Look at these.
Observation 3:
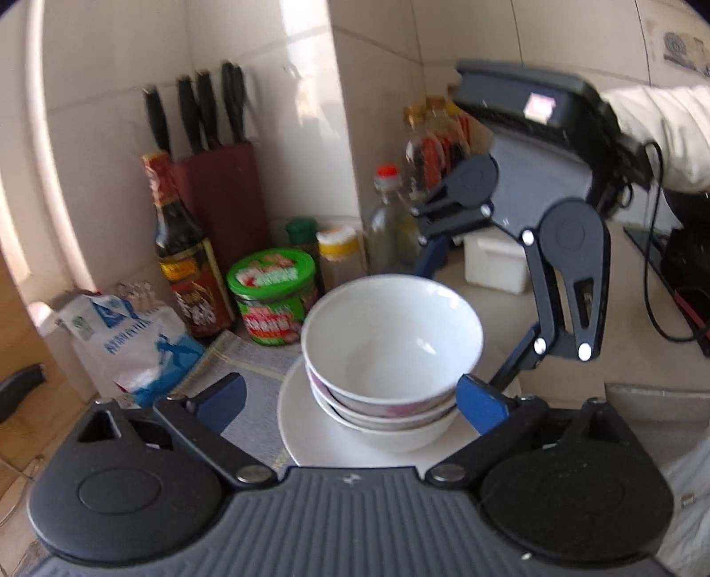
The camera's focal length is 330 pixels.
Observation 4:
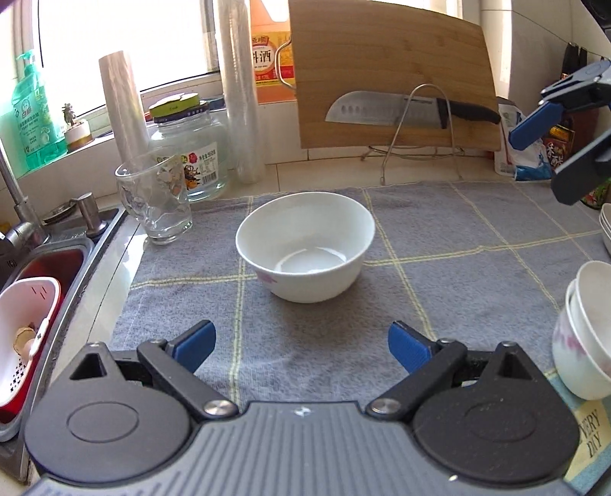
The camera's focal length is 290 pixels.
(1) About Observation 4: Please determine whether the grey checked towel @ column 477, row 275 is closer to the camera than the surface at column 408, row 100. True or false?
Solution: true
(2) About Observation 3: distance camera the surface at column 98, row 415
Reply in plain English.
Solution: The surface at column 98, row 415 is at a depth of 6.8 cm.
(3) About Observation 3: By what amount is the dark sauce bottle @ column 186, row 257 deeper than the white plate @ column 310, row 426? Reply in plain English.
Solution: Subtracting the depth of the white plate @ column 310, row 426 from that of the dark sauce bottle @ column 186, row 257 gives 10.0 cm.
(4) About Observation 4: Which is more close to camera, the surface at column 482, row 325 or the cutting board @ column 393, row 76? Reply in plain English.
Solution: When the surface at column 482, row 325 and the cutting board @ column 393, row 76 are compared by distance to the camera, the closer is the surface at column 482, row 325.
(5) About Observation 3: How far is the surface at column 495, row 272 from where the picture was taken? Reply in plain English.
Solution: The surface at column 495, row 272 lies at roughly 40.0 cm from the camera.
